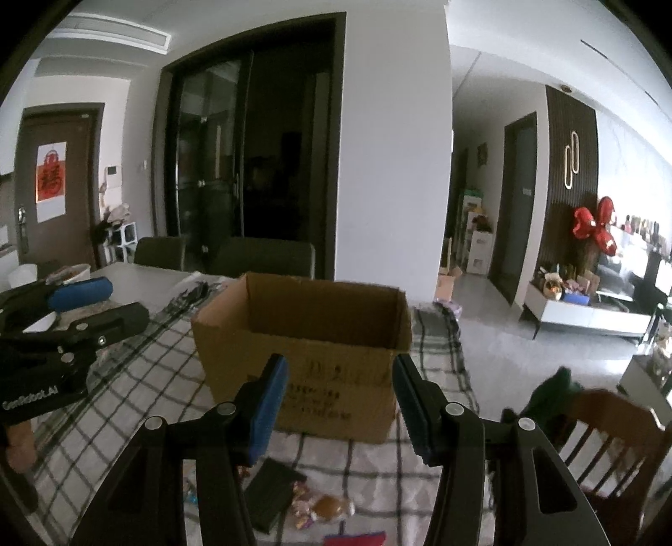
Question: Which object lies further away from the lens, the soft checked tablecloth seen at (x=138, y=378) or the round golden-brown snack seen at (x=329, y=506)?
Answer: the soft checked tablecloth

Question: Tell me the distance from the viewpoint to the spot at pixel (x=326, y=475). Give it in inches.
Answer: roughly 9.0 in

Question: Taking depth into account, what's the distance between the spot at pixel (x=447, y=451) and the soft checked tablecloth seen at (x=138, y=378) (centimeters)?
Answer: roughly 46.6 cm

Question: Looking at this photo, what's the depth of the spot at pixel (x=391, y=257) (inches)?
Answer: roughly 54.6 in

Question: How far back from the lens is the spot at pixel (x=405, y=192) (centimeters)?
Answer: roughly 124.2 cm

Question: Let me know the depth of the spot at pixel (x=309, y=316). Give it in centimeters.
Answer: roughly 37.3 cm

